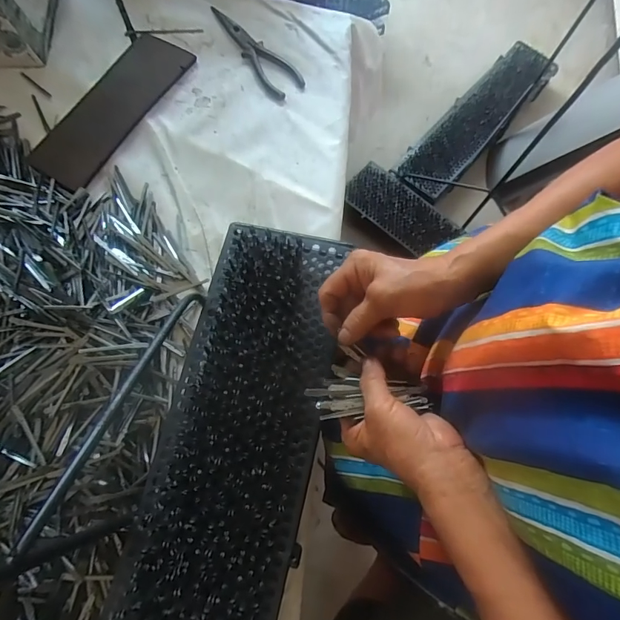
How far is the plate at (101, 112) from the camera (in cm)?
56.5
